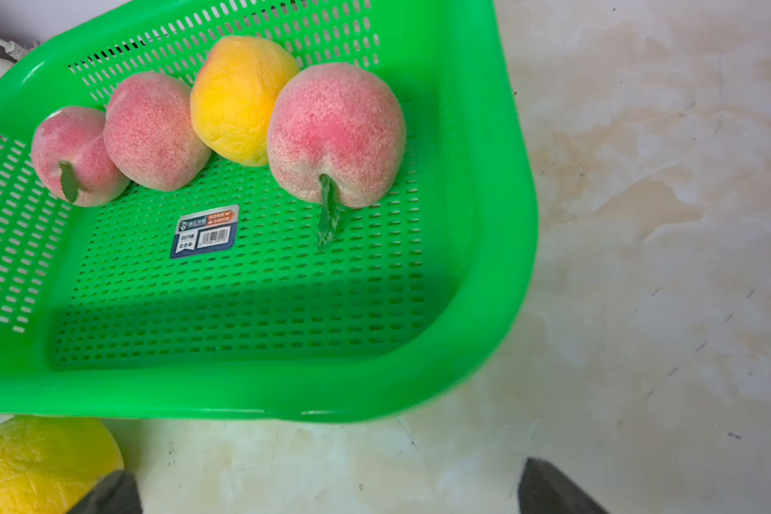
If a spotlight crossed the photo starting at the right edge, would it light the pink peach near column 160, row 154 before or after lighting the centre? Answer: After
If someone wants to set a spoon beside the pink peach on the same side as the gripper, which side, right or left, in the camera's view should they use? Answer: Right
